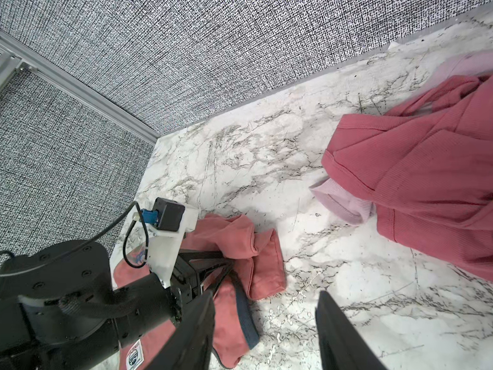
1. In gripper terms, how much left/right and up/down until the tool tip points at the rose-red garment near (467, 175)?
Right by 17.2 cm, up by 1.1 cm.
2. I need the distance between the fingertips and the cloth near (229, 235).
23.8 cm.
3. How much farther forward along the gripper's pointing direction is the rose-red garment near (467, 175) than the fingertips?
10.0 cm.
